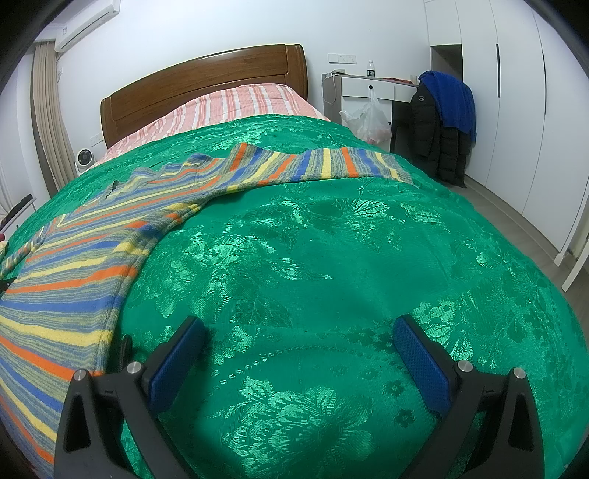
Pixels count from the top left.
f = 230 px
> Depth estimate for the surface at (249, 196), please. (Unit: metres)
0.232m.
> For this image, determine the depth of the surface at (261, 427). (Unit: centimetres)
7.3cm.
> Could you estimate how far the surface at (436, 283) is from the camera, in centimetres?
11.9cm.
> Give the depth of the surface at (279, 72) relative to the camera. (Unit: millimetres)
1367mm.
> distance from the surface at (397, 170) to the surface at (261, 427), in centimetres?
29.3cm.
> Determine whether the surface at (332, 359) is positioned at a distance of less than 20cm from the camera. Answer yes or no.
Yes.
